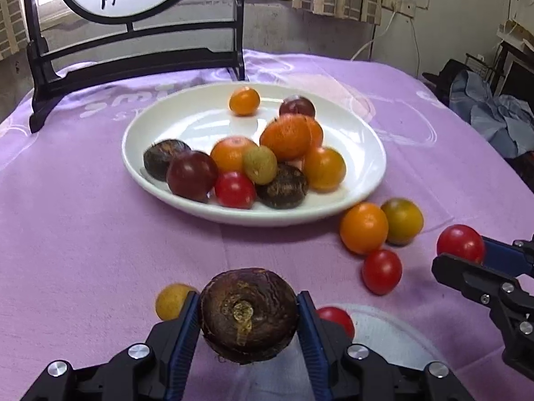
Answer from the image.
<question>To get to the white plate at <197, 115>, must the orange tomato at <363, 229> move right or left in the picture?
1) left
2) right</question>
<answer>1) left</answer>
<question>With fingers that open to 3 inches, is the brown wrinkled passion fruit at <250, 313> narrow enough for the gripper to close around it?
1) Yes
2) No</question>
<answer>1) Yes</answer>
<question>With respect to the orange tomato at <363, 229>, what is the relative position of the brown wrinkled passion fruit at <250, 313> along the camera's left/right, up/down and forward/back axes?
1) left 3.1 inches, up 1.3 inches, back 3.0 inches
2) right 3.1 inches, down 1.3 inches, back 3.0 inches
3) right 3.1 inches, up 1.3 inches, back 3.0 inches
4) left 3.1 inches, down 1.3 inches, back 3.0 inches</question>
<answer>4) left 3.1 inches, down 1.3 inches, back 3.0 inches</answer>
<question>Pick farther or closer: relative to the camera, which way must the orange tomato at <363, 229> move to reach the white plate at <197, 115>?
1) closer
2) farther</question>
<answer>2) farther</answer>
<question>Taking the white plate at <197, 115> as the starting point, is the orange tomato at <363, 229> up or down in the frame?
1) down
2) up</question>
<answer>1) down</answer>
